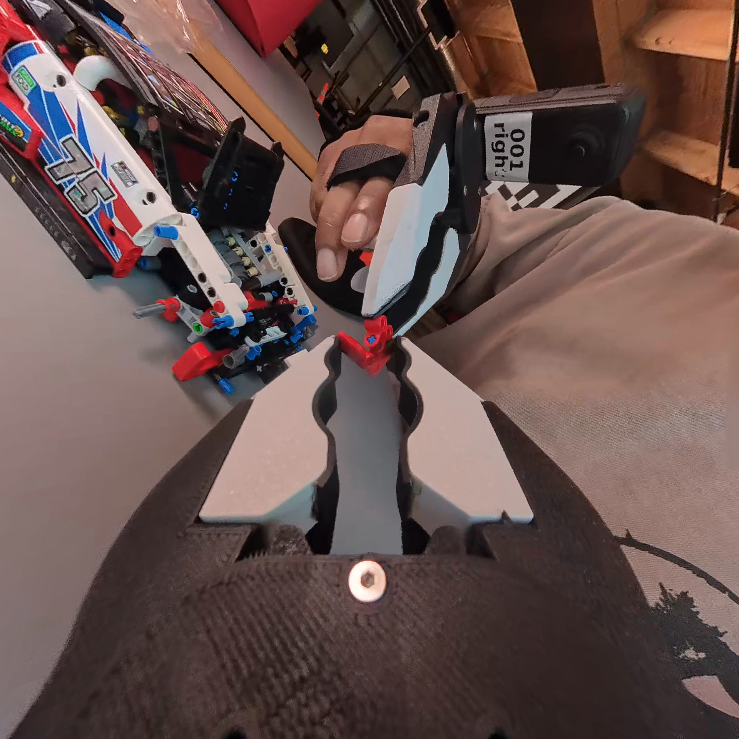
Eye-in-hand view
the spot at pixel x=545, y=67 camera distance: 347.3 centimetres
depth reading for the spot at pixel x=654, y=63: 312.0 centimetres
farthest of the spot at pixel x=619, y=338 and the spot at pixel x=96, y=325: The spot at pixel x=619, y=338
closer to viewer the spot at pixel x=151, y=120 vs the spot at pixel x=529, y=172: The spot at pixel x=151, y=120
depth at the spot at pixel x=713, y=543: 18.0 centimetres
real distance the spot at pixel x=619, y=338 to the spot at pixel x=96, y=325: 34.8 centimetres
